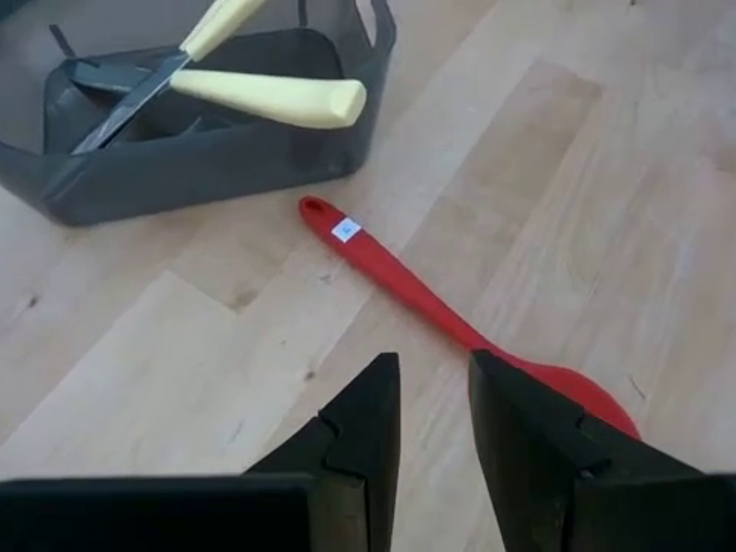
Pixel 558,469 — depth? 62 millimetres
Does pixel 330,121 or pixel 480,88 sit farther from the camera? Pixel 480,88
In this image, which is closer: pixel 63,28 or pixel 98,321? Pixel 98,321
